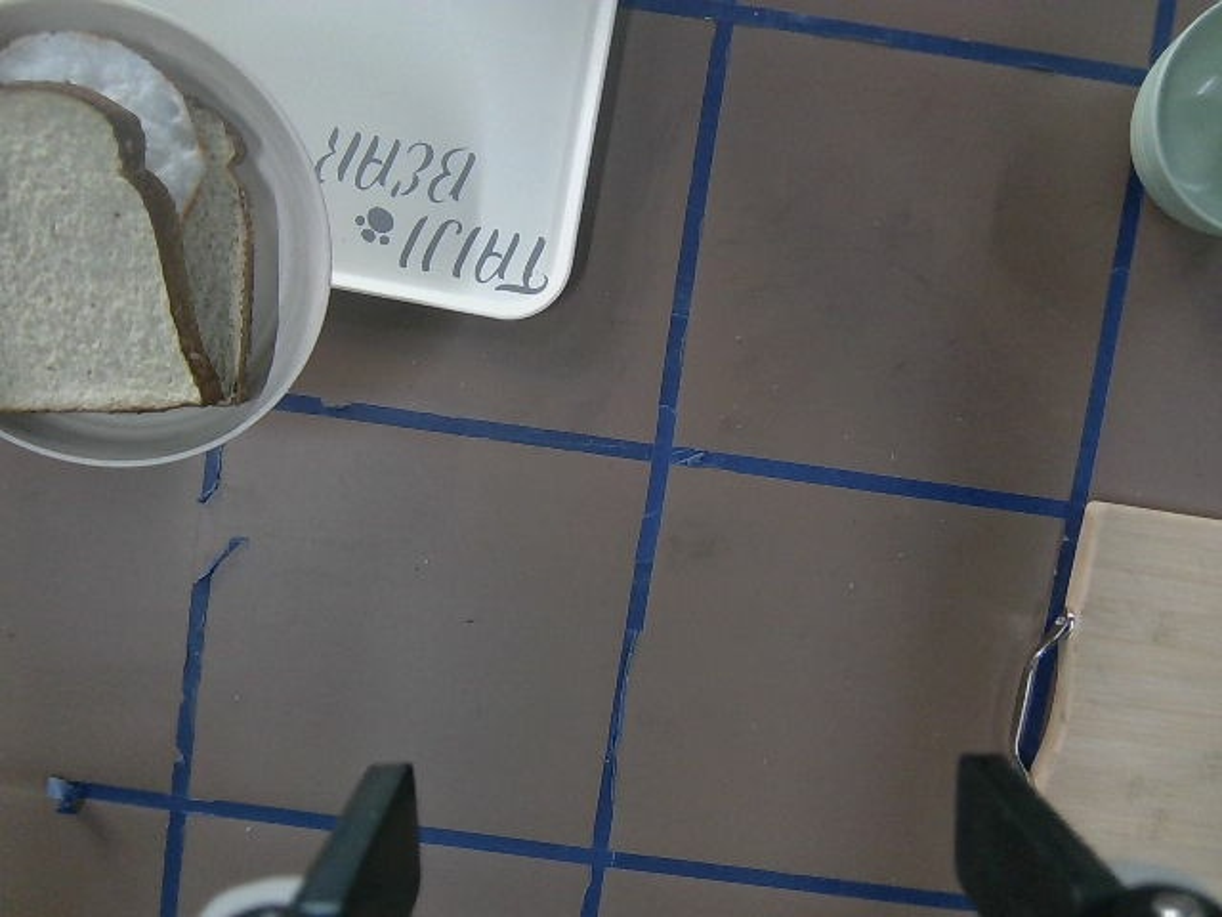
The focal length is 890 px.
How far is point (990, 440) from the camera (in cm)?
49.5
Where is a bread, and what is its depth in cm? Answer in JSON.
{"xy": [100, 333], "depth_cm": 34.1}
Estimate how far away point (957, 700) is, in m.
0.508
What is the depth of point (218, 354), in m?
0.364
